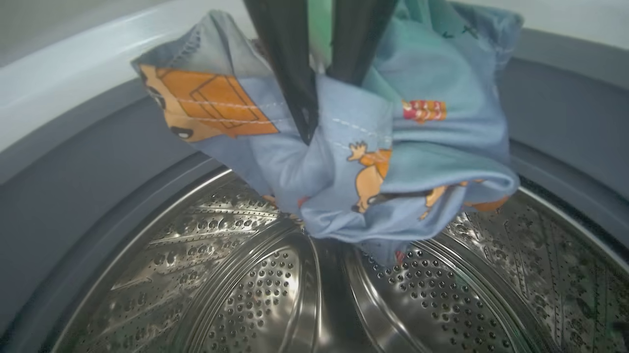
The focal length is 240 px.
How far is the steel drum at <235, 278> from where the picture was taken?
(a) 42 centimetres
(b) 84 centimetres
(a) 42 centimetres
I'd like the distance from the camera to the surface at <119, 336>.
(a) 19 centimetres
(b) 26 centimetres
(b) 26 centimetres
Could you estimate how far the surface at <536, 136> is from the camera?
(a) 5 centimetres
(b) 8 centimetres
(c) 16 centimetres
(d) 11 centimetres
(d) 11 centimetres
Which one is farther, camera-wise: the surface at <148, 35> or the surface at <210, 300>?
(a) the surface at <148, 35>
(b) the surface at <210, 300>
(b) the surface at <210, 300>
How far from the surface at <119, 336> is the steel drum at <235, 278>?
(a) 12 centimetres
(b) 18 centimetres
(b) 18 centimetres
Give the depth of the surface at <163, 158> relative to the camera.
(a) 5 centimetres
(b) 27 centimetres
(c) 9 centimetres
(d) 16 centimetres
(d) 16 centimetres
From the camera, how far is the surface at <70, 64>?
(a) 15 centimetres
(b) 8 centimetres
(a) 15 centimetres
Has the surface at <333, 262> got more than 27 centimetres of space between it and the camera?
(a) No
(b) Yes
(b) Yes
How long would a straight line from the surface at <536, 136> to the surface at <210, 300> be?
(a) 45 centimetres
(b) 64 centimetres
(a) 45 centimetres
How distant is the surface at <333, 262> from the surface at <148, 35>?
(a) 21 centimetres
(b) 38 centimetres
(b) 38 centimetres
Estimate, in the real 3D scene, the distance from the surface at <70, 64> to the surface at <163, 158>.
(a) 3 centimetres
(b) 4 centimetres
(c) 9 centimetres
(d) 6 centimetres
(c) 9 centimetres
